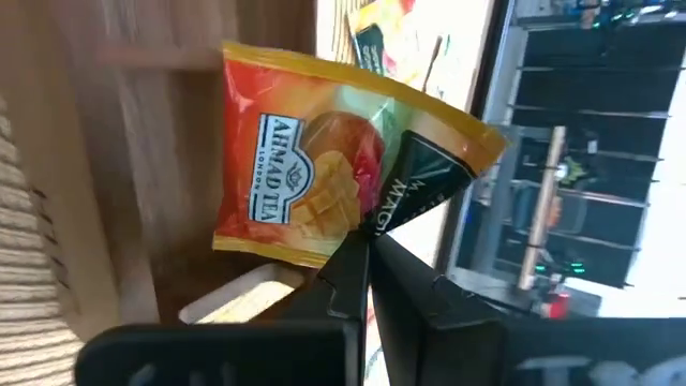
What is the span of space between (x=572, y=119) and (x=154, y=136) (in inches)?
136.21

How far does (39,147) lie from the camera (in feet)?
0.326

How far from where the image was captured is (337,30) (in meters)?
0.202

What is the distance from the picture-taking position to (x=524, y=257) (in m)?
2.814

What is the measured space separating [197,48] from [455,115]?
0.098 meters

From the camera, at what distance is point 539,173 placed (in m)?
2.776

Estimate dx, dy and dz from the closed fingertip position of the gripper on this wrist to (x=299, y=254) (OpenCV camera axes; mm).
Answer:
(-24, 2, 5)

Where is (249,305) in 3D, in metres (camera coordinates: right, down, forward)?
(-0.047, 0.057, 0.178)

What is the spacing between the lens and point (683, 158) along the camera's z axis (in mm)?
2604

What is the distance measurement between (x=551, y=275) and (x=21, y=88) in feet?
11.132

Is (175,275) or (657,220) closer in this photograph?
(175,275)

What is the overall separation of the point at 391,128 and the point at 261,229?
5.2 cm

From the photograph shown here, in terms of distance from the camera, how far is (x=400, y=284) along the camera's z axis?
72 mm

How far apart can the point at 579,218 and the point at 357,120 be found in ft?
10.936

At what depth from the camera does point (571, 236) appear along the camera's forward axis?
281.9 centimetres

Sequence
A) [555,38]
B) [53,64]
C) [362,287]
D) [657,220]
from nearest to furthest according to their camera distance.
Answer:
[362,287]
[53,64]
[657,220]
[555,38]

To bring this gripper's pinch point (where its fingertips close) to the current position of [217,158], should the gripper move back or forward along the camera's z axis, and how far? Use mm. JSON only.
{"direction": "forward", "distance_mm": 37}

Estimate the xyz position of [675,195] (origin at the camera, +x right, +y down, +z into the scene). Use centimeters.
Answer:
(253.6, 2.4, 261.6)

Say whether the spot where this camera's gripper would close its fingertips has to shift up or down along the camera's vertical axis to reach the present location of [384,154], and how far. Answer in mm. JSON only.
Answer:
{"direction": "up", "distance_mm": 30}

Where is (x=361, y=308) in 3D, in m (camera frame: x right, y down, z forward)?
(0.004, 0.021, 0.062)

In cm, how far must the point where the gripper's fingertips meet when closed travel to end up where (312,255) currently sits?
2.0

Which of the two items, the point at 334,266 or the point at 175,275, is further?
the point at 175,275

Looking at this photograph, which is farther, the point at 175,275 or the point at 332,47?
the point at 332,47

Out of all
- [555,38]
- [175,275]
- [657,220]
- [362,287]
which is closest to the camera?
[362,287]

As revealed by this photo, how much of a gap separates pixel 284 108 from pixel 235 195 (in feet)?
0.104

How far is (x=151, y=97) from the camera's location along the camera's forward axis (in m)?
0.121

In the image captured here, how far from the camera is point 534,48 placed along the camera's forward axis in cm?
302.7
